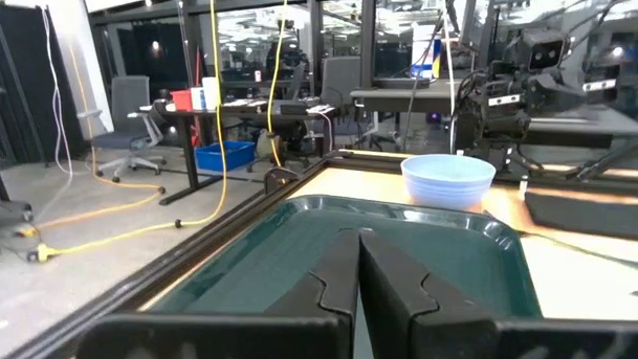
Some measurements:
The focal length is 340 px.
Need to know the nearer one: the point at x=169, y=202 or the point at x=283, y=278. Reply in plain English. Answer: The point at x=283, y=278 is in front.
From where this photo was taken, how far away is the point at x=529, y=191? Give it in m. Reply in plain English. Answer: Estimated at 0.66 metres.
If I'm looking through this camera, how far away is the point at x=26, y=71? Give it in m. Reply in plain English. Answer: I'd estimate 4.52 metres.
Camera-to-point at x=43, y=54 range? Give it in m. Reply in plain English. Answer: Somewhere near 4.68 metres.
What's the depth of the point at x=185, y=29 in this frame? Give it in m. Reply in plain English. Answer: It's about 4.92 metres away.
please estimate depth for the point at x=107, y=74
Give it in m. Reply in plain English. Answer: It's about 5.30 metres away.
